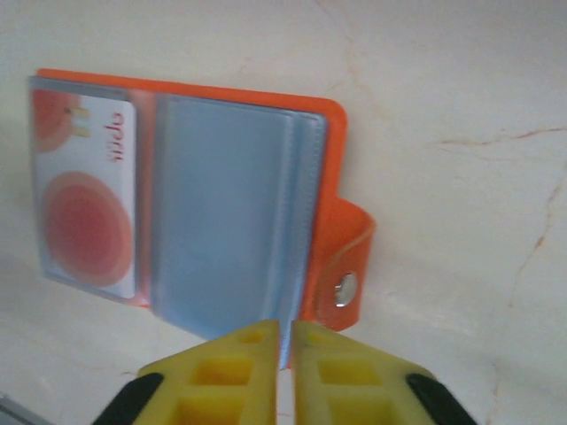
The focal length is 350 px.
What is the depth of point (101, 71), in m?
0.147
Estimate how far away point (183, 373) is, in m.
0.065
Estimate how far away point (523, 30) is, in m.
0.099
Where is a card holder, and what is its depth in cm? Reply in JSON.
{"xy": [246, 238], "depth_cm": 13.0}
